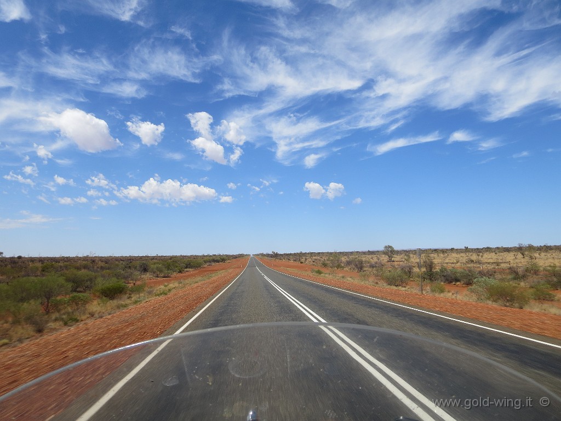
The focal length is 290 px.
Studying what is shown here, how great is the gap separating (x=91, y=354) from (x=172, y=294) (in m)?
13.9

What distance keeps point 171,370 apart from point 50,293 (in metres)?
16.3

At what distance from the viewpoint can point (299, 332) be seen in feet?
22.3

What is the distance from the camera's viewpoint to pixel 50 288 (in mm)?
15977

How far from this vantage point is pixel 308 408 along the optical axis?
123 inches

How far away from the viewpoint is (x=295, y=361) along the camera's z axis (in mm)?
4699

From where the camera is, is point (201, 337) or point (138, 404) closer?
point (138, 404)

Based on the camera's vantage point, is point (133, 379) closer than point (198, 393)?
No

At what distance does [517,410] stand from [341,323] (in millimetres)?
4994

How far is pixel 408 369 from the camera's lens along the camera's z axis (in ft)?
14.5

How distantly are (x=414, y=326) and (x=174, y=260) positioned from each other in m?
72.2

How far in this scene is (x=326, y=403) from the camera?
325 cm

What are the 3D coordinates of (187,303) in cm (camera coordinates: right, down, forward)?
(-449, 449, 1397)

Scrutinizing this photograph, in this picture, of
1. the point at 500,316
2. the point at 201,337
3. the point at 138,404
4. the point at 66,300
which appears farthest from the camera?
the point at 66,300

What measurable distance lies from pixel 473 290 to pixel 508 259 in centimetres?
4410

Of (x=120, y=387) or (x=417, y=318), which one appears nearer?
(x=120, y=387)

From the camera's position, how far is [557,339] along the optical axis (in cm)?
721

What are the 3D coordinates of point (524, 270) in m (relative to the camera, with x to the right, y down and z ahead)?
(22.91, 5.63, 27.28)

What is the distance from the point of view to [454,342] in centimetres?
635

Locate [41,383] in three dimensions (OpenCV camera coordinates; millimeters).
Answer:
(-3299, 2390, 4020)

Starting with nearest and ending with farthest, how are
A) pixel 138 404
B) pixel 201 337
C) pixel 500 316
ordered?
pixel 138 404, pixel 201 337, pixel 500 316

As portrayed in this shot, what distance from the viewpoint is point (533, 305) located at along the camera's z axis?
44.7ft

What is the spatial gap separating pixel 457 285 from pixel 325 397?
27.8 metres
